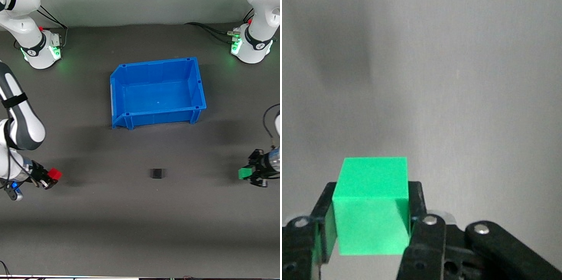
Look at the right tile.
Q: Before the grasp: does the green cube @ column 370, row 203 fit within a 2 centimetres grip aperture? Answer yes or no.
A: No
